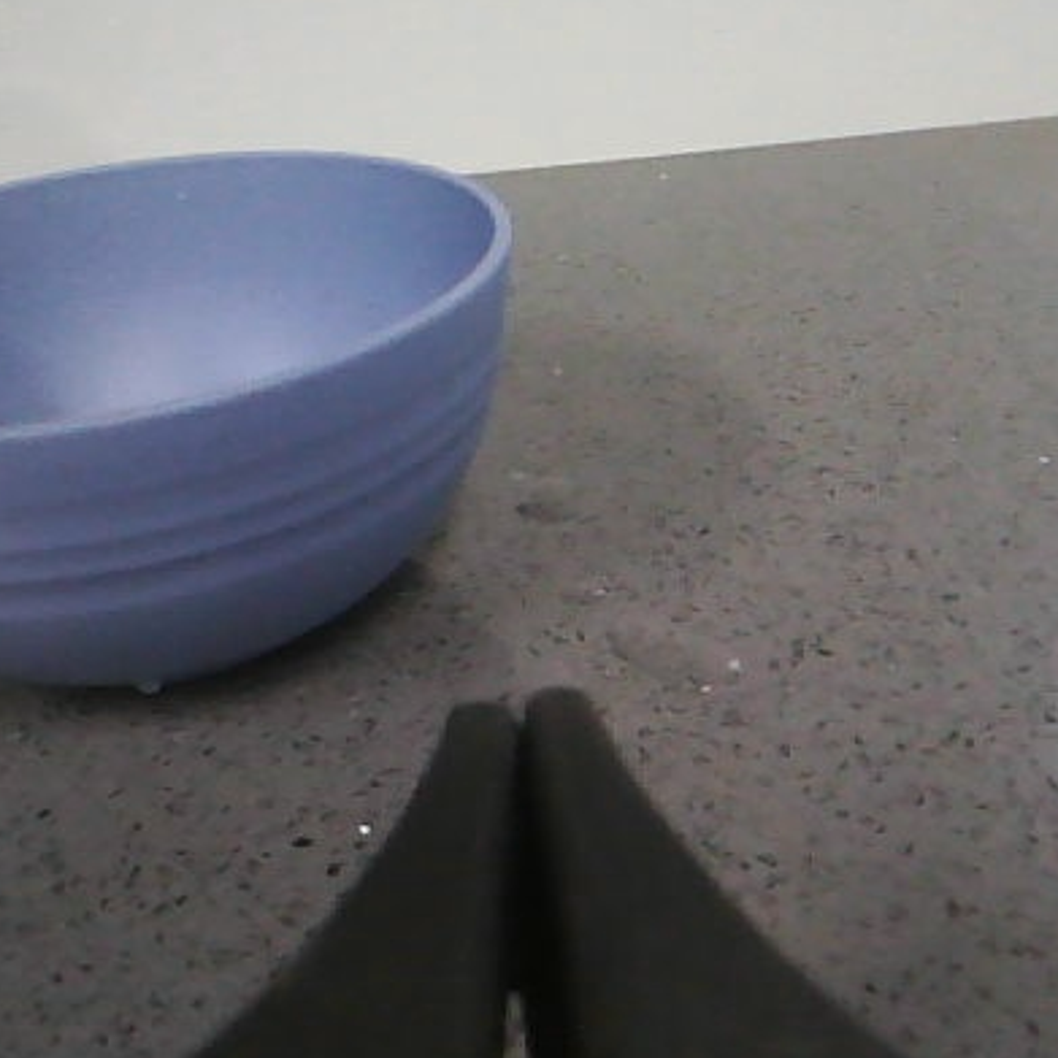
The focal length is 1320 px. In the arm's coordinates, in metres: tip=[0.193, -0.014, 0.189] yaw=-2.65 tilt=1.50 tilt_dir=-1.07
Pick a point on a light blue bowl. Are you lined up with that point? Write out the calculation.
Light blue bowl: at (101, 393)
Where the gripper would land if it went straight down: below the picture
Gap right in the picture ≈ -0.104 m
Gap up in the picture ≈ 0.199 m
Picture right, in the arm's axes = (cos(yaw), sin(yaw)) = (cos(-2.65), sin(-2.65)) = (-0.882, -0.472)
Picture up, in the arm's axes = (-sin(yaw), cos(yaw)) = (0.472, -0.882)
Move = gap right · picture right + gap up · picture up = -0.104 · (-0.882, -0.472) + 0.199 · (0.472, -0.882) = (0.186, -0.126) m
New position = tip + move = (0.193, -0.014) + (0.186, -0.126) = (0.379, -0.140) m
Distance to move = √(0.186² + (-0.126)²) = 0.225 m
Lined up (within 0.02 m)? 0.225 ≥ 0.02, so no
